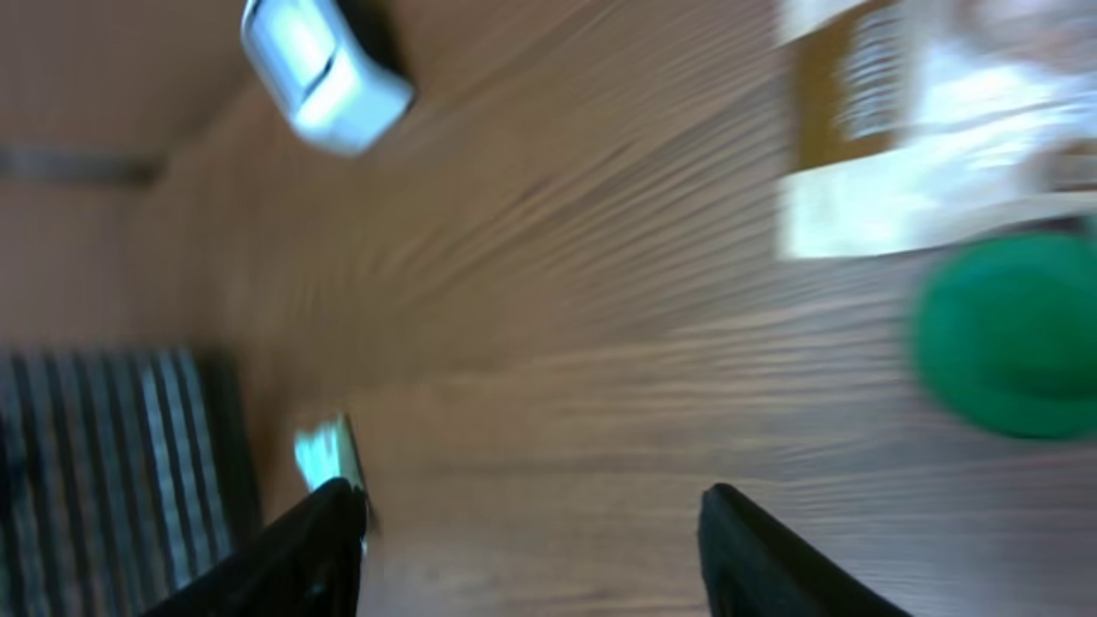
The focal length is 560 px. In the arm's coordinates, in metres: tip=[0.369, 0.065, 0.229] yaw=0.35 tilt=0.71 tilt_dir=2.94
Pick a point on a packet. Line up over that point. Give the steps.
Packet: pixel (947, 84)
Where the gripper would land: (818, 347)
Gap right in the picture ≈ 0.049 m
Gap up in the picture ≈ 0.113 m
Picture right, in the arm's axes = (cos(yaw), sin(yaw)) = (cos(0.35), sin(0.35)) = (0.939, 0.343)
Picture up, in the arm's axes = (-sin(yaw), cos(yaw)) = (-0.343, 0.939)
Move = gap right × picture right + gap up × picture up = 0.049 × (0.939, 0.343) + 0.113 × (-0.343, 0.939) = (0.007, 0.123) m
Goal = tip + move = (0.369, 0.065) + (0.007, 0.123) = (0.376, 0.188) m
Length of the move = √(0.007² + 0.123²) = 0.123 m
Lined up before moving (within 0.02 m)? 0.123 ≥ 0.02, so no
